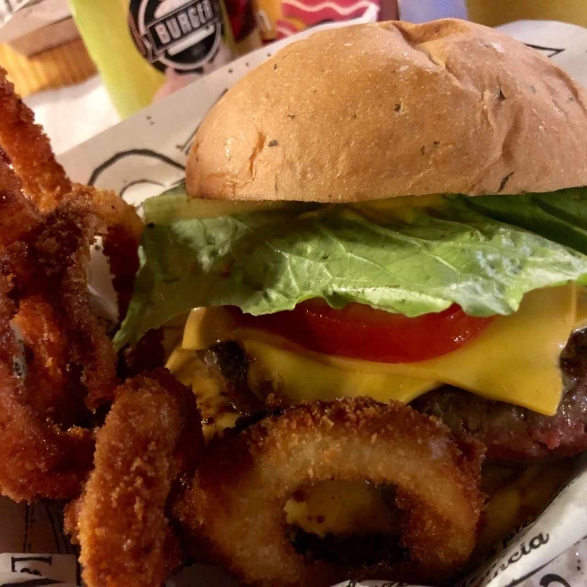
How much distance separates the camera from the yellow cheese slice at (468, 367)? A rough figure will do. 234 mm
How much distance separates the camera from the tomato slice at (371, 330)? A rough figure will do. 237 mm
How much distance separates the camera from the surface at (383, 208)? A rough figure will do. 239 mm
How much distance separates the camera from the surface at (93, 375)? A rough figure will do. 239 mm
How much distance separates the camera from the surface at (373, 38)? A rough figure will do. 243 mm
How much distance separates the camera from the surface at (204, 334)? A rough figure will do. 262 mm
